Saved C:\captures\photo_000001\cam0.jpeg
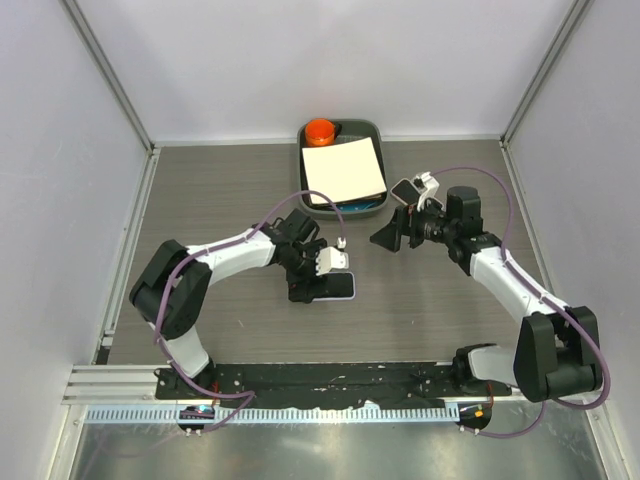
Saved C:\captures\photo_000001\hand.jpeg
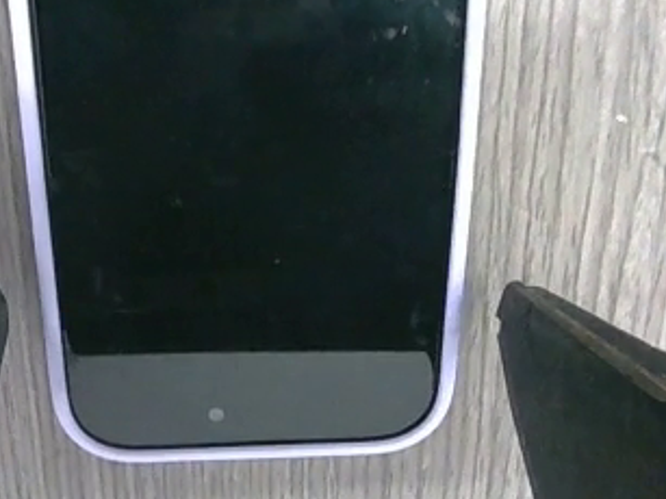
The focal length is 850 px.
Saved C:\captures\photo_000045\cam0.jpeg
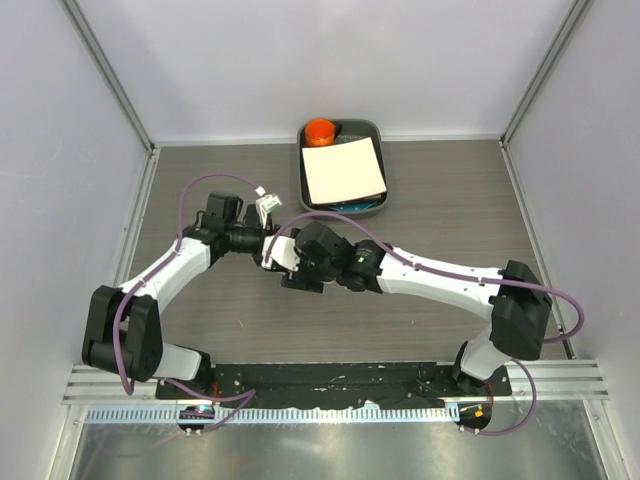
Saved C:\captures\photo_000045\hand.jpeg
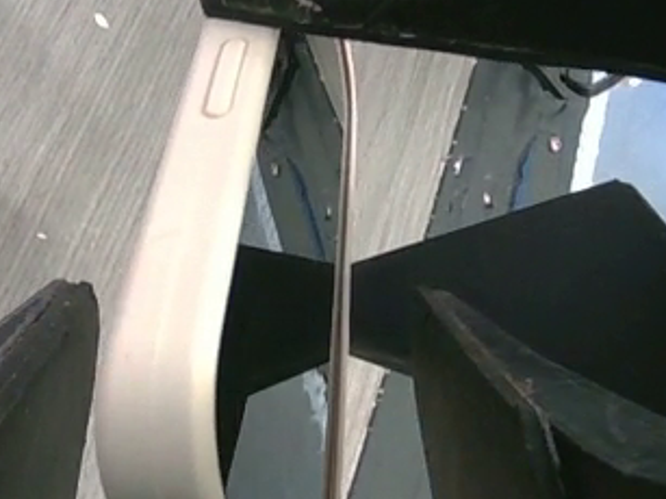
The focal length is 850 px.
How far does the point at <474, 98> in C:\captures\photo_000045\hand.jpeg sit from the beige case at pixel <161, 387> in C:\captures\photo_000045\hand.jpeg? 39.3 cm.
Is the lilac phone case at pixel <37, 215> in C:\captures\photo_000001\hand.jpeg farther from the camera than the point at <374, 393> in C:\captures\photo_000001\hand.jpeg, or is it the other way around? The point at <374, 393> in C:\captures\photo_000001\hand.jpeg.
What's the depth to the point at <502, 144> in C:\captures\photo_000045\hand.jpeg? 47.1 cm.
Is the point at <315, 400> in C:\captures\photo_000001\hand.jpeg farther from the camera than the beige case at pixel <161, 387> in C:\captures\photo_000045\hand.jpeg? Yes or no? Yes.
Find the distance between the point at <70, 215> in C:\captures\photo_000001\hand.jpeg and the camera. 14.3 cm.
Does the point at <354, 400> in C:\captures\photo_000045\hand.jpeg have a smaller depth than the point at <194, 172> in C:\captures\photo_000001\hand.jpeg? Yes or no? No.
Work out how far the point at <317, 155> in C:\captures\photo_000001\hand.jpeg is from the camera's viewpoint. 14.6 cm.
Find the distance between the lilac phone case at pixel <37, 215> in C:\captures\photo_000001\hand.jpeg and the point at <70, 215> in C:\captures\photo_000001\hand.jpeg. 0.6 cm.
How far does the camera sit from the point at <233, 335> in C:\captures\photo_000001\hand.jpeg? 15.7 cm.
